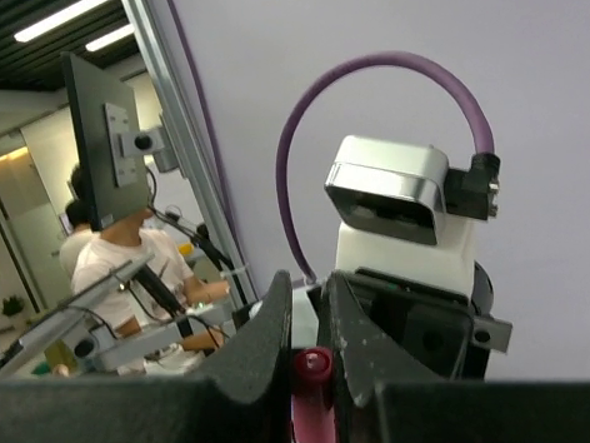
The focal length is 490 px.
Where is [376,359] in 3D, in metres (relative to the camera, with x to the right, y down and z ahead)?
(0.014, 0.024, 0.085)

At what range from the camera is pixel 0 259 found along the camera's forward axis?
4577 mm

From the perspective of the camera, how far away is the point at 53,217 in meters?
4.41

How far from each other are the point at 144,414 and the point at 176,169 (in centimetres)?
70.5

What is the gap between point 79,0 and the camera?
10.515ft

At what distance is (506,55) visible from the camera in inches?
22.83

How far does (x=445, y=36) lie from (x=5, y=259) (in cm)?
490.3

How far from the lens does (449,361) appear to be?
17.2 cm

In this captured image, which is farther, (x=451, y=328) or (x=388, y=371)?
(x=451, y=328)

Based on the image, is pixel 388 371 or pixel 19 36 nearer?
pixel 388 371

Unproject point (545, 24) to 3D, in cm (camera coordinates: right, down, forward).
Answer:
(29.8, -23.4, 56.0)

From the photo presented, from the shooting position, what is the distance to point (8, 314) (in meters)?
4.64

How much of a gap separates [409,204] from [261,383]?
0.11m

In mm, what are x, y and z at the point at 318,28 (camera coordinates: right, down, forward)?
(31, -252, 634)

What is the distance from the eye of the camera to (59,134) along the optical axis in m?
4.27

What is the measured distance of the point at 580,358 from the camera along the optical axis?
0.65 m

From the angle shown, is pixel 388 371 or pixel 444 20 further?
pixel 444 20

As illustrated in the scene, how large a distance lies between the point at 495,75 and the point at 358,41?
178 millimetres

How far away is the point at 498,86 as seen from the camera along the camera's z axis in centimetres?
59.1

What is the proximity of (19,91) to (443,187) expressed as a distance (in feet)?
15.54

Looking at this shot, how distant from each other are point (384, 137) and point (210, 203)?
0.26 m

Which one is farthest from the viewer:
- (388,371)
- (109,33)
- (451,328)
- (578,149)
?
(109,33)

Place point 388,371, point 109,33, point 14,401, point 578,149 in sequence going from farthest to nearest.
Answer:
point 109,33 > point 578,149 > point 388,371 > point 14,401
